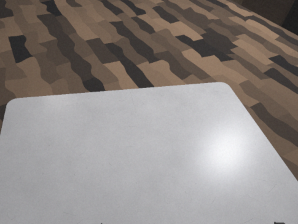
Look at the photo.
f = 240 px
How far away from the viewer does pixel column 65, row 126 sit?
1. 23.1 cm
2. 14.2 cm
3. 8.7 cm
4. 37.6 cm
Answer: 4.
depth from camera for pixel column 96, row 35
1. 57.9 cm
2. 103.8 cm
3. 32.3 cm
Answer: 1.
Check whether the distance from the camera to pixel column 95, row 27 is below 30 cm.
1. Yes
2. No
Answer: 2.
